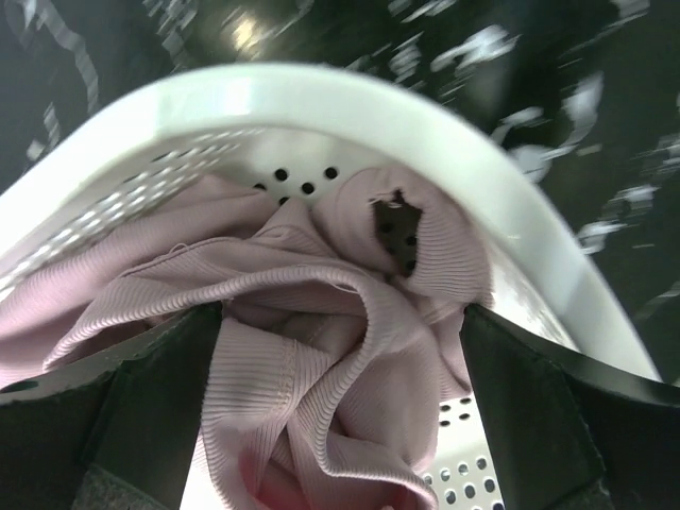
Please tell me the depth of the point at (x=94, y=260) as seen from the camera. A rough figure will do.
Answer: about 6 in
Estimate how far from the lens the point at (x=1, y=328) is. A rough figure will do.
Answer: about 6 in
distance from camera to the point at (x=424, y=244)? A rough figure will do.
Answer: about 5 in
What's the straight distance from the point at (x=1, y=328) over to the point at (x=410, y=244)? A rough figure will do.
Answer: about 6 in
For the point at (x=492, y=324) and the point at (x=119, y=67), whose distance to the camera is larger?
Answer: the point at (x=119, y=67)
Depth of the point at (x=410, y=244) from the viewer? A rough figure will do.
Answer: about 6 in
